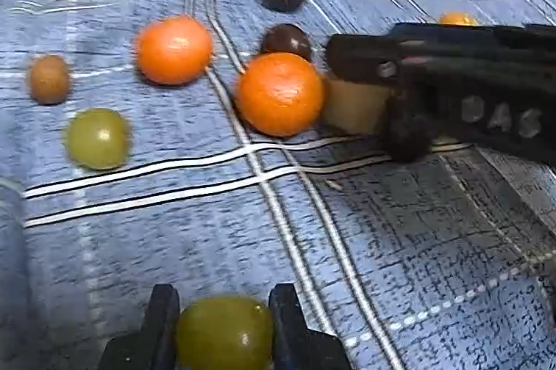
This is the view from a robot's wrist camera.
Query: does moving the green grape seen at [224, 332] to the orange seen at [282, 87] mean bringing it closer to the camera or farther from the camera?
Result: farther
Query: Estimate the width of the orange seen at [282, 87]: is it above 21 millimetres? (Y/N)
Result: Y
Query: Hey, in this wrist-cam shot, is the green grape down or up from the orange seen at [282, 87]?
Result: down
